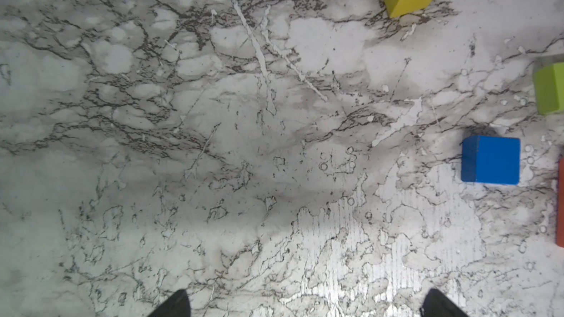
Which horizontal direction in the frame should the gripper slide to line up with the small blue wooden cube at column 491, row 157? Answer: right
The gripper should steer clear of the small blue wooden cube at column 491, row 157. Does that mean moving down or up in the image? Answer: down
